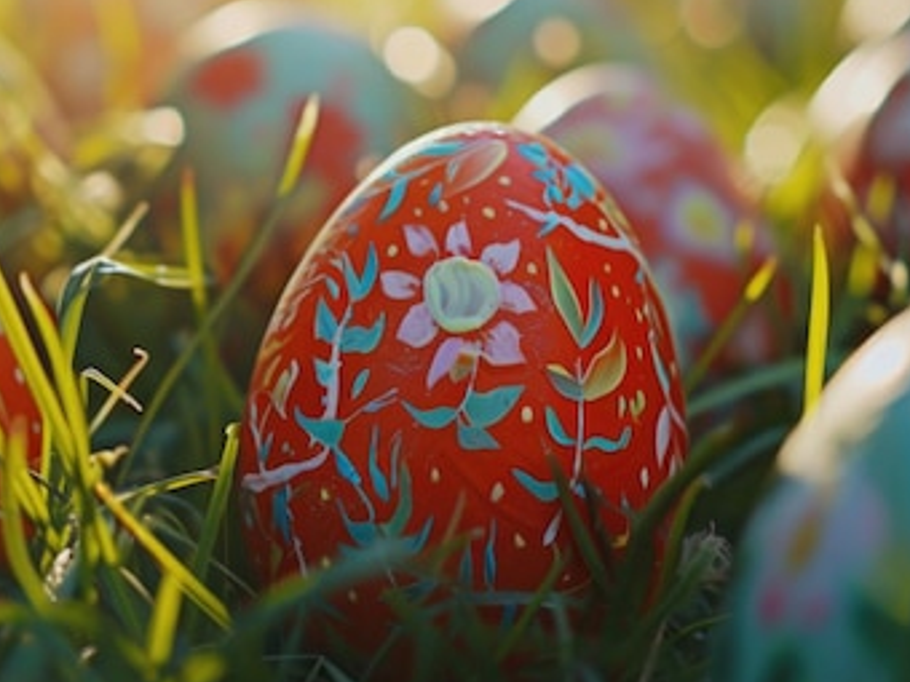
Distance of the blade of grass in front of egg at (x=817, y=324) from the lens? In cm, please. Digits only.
29.0
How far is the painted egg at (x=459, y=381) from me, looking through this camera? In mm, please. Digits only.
287
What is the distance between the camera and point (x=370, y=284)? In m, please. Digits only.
0.292
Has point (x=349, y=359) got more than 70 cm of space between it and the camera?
no
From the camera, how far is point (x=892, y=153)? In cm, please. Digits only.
39.7
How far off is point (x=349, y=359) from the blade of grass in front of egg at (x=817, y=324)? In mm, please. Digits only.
47
